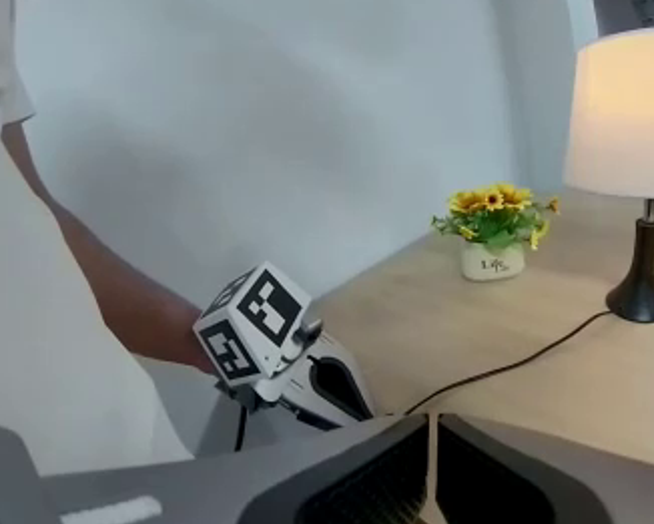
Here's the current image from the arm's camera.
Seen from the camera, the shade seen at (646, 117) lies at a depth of 6.5 in.
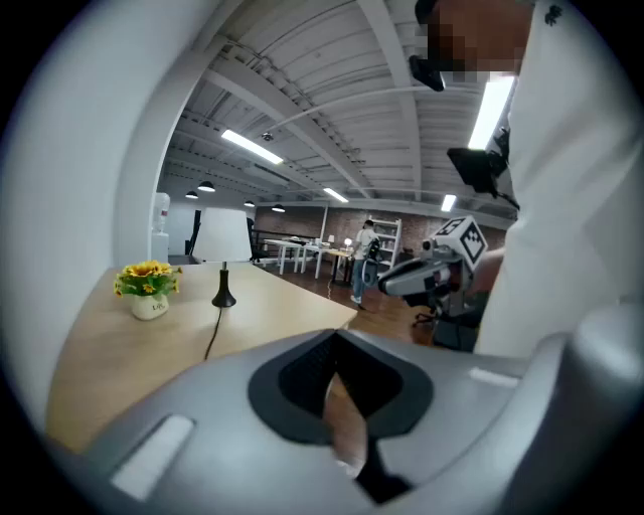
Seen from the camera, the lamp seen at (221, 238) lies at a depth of 17.4 in.
